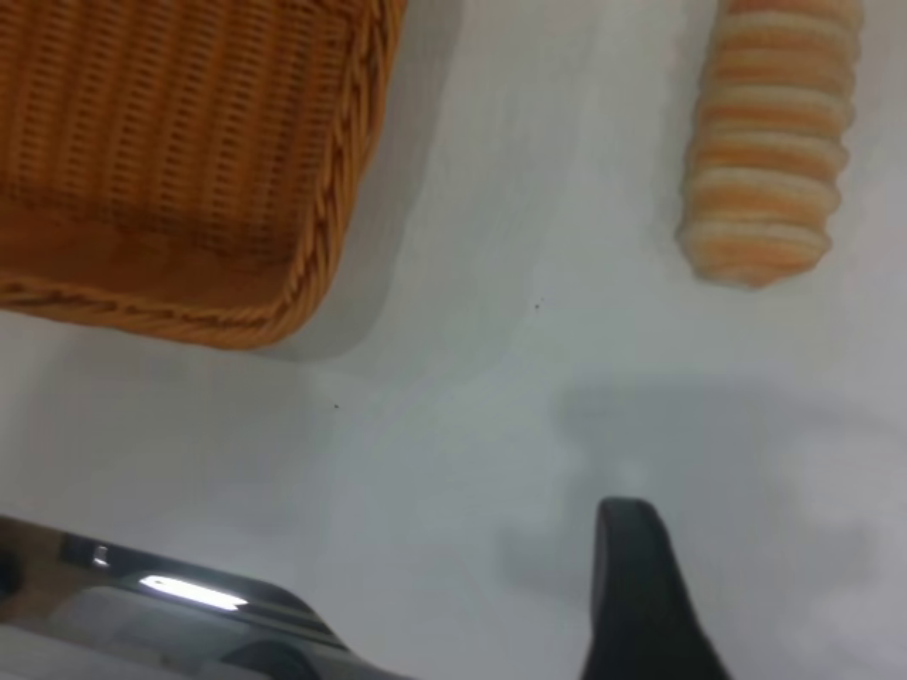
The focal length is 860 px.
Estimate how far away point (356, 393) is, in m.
0.396
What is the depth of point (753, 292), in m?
0.383
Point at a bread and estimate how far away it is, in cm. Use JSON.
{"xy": [765, 140], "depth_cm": 34.7}
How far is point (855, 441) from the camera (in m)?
0.375
